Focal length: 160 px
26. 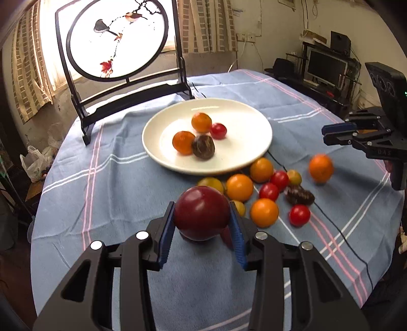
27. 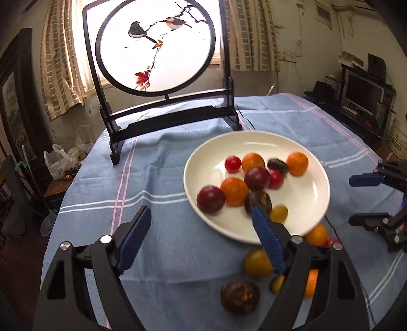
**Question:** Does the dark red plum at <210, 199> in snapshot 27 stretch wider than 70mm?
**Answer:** no

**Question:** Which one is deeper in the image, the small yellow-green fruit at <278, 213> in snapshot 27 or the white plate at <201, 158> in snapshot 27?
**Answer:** Between the small yellow-green fruit at <278, 213> in snapshot 27 and the white plate at <201, 158> in snapshot 27, the one that lies farther from the camera is the white plate.

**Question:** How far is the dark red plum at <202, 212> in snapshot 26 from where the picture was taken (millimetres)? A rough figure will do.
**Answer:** The z-distance from the camera to the dark red plum at <202, 212> in snapshot 26 is 96mm.

